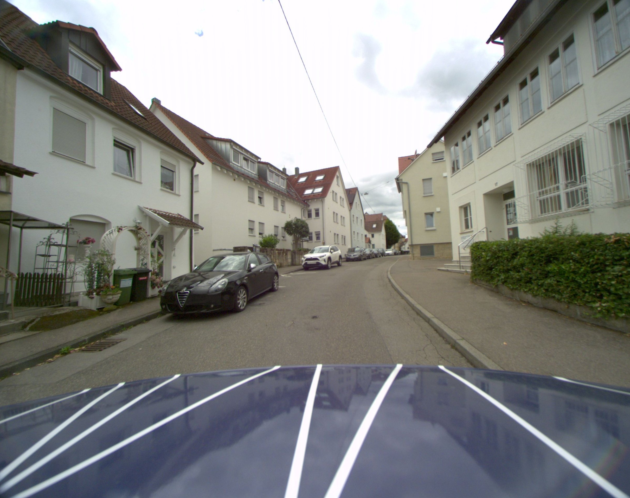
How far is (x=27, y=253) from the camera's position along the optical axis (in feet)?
19.4

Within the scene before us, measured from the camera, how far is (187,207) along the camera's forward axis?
11.0 m

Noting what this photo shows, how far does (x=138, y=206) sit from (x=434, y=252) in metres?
19.6

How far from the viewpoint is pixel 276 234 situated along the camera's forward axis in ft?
74.3

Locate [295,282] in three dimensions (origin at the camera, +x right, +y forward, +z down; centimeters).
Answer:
(-90, 1107, 156)

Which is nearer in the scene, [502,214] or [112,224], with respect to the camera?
[112,224]

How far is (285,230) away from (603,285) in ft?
66.0

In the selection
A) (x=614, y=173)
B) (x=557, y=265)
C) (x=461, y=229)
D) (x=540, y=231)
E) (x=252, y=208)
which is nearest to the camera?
(x=557, y=265)

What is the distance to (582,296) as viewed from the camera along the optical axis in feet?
11.7

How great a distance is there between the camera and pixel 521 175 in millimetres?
8001

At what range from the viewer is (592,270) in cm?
340

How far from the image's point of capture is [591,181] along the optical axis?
18.2ft

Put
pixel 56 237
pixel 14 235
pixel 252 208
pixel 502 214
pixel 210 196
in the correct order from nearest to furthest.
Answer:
pixel 14 235
pixel 56 237
pixel 502 214
pixel 210 196
pixel 252 208

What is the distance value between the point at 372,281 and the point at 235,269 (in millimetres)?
5705

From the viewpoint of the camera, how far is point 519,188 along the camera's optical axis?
8276 mm

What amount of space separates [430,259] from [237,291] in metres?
18.0

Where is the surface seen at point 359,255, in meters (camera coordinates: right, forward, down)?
(4.71, 25.21, 0.70)

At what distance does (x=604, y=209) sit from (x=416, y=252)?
14.6m

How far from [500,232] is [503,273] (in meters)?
6.35

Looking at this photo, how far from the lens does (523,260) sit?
476cm

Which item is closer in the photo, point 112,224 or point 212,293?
point 212,293

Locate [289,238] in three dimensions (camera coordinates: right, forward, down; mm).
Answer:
(-2589, 24560, -1045)
